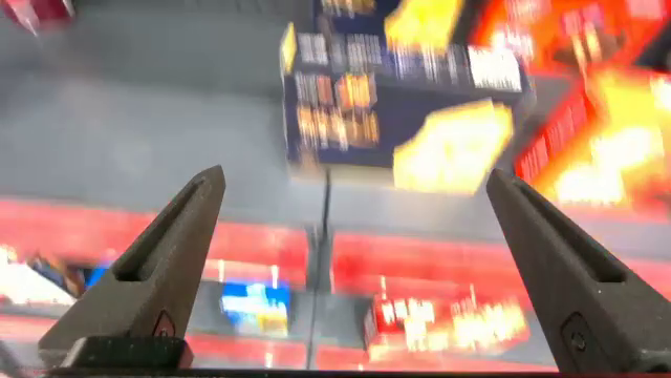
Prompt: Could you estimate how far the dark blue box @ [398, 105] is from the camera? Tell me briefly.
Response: It's roughly 9.0 inches from the lens.

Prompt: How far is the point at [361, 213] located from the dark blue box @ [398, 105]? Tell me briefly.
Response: Looks like 3.5 inches.

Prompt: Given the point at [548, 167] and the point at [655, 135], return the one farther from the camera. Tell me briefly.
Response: The point at [548, 167] is the farther one.

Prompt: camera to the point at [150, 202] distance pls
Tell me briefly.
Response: Roughly 10.3 inches from the viewpoint.

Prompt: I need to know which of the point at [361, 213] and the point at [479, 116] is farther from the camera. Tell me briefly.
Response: I think the point at [361, 213].

